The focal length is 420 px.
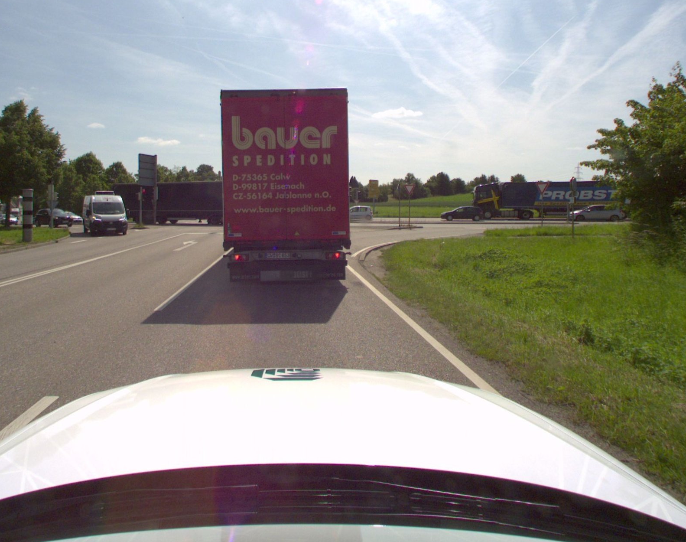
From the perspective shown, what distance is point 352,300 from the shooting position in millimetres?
7275

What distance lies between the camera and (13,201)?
33093 millimetres

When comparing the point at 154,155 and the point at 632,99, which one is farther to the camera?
the point at 154,155

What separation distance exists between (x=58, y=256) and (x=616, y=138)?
17801mm

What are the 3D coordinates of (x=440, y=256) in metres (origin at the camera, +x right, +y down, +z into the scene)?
(3.15, -0.57, 15.07)

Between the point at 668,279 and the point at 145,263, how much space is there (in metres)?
12.2

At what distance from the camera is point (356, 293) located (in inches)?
311

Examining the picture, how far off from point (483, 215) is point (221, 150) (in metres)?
40.7

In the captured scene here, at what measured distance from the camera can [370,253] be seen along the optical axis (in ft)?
48.7

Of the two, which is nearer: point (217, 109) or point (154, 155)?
point (217, 109)

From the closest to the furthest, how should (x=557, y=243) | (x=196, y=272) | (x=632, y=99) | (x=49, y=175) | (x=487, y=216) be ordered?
(x=196, y=272)
(x=632, y=99)
(x=557, y=243)
(x=49, y=175)
(x=487, y=216)

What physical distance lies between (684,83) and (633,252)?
4447 mm

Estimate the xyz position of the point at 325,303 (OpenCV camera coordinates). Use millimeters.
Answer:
(-347, 493, 6949)

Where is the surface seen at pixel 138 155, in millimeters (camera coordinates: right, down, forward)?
(-17997, -9785, 33447)

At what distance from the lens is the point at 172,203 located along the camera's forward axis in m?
37.4

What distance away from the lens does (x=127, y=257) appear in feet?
41.4

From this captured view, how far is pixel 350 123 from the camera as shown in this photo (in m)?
8.04

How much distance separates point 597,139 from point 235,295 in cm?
1392

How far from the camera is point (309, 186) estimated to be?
8422 mm

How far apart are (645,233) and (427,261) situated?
5719 mm

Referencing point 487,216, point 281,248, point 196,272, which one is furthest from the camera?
point 487,216

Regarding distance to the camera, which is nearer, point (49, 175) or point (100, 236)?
point (100, 236)

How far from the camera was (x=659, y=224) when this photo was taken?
13147 mm
